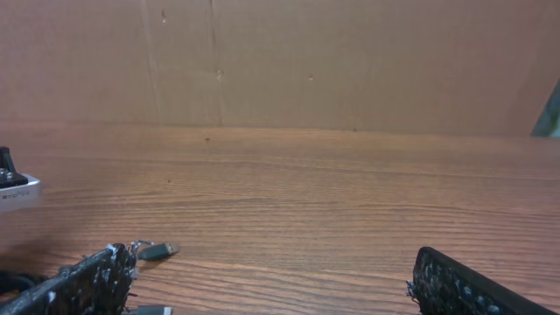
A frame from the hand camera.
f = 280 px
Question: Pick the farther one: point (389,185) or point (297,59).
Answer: point (297,59)

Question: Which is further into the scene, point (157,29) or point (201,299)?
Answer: point (157,29)

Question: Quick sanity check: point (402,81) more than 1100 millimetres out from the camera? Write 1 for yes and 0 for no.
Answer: 0

